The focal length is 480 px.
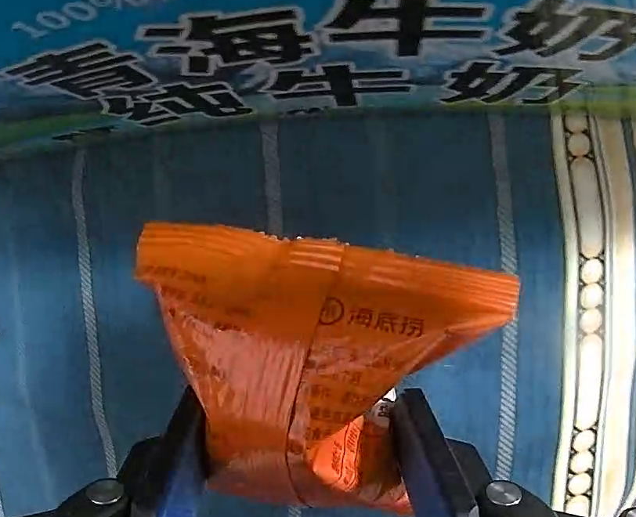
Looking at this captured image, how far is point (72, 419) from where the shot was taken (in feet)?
0.482

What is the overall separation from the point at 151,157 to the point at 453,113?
9.0 centimetres

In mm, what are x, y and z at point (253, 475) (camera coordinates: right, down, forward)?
(-13, 45, 92)

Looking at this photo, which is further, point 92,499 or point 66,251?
point 66,251

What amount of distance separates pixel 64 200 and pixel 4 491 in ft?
0.408

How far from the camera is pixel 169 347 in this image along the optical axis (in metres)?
0.142

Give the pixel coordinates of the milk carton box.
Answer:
(307, 3)

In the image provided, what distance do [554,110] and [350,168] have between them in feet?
0.201

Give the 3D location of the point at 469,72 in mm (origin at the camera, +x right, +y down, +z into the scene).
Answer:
(34, -42, 99)

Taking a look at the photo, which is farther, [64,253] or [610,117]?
[64,253]

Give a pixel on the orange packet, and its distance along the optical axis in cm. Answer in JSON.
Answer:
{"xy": [307, 340], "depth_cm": 8.6}

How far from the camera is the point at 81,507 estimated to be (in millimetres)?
63

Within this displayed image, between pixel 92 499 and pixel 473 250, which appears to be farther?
pixel 473 250

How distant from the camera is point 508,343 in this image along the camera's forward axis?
0.420 feet

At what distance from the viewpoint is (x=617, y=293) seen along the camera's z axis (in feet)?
0.402

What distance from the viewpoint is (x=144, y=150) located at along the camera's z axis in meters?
0.141

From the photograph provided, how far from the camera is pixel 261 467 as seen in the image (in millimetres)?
90

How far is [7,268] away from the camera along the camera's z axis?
0.149 meters

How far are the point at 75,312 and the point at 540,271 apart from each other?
0.145 meters
